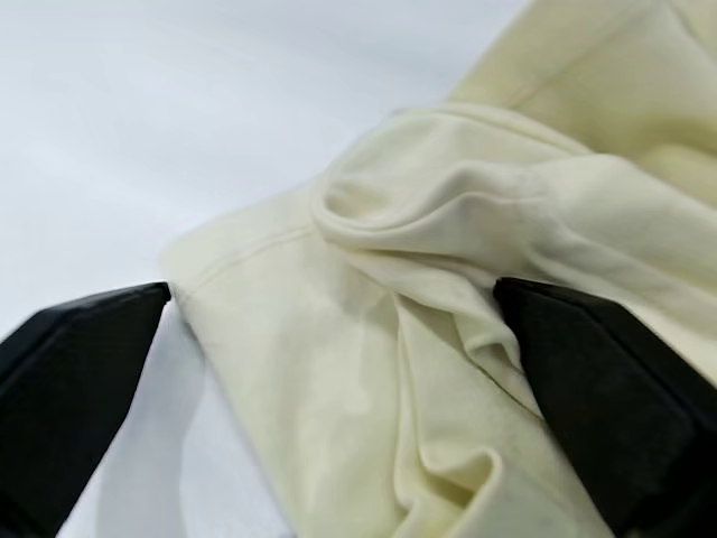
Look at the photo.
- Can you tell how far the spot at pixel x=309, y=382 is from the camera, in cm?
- 8.2 centimeters, roughly.
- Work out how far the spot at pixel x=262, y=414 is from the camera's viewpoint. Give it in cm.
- Roughly 7.9 centimeters.
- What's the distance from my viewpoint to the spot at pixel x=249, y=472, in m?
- The depth is 0.086 meters.
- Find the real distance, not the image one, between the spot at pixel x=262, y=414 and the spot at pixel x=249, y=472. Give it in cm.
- Around 1.9 centimeters.
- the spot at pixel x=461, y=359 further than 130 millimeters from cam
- No.
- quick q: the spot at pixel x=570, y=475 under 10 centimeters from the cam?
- Yes.
